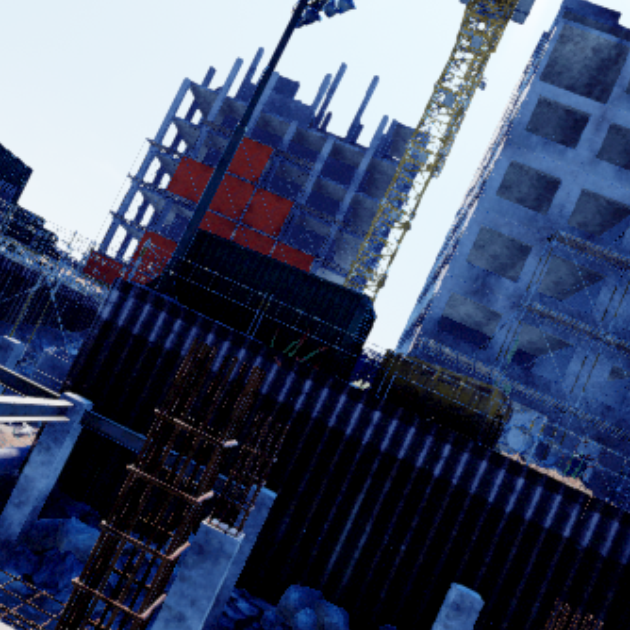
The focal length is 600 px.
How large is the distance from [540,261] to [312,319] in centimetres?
1913

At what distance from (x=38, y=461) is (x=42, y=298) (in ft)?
81.8

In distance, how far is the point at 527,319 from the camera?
1269 inches

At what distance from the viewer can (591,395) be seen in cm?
3145

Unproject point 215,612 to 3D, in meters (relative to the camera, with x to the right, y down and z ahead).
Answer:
(-2.21, 6.62, 13.00)

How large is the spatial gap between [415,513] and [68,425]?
29.4ft

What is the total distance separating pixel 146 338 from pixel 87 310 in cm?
2814

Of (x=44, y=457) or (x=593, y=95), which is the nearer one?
(x=44, y=457)

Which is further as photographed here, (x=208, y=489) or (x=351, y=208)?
(x=351, y=208)

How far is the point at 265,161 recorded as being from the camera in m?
57.8

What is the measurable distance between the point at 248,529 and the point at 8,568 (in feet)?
18.4

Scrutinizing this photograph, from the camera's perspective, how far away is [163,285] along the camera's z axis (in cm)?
1759

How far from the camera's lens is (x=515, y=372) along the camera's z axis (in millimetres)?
31771

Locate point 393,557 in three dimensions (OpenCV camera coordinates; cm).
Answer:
(200, 630, 1545)

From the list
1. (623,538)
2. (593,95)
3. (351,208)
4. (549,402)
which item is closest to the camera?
(623,538)

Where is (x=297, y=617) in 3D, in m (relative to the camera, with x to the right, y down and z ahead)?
(-0.45, 7.25, 14.07)

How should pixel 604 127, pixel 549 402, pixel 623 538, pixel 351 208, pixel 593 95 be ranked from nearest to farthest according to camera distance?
pixel 623 538 < pixel 549 402 < pixel 604 127 < pixel 593 95 < pixel 351 208

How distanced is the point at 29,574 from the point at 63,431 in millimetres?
3307

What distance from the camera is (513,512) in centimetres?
1561

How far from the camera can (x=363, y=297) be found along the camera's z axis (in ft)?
58.0

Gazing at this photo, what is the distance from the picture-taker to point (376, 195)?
6857cm

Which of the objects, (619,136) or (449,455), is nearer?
(449,455)

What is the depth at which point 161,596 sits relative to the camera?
4104mm
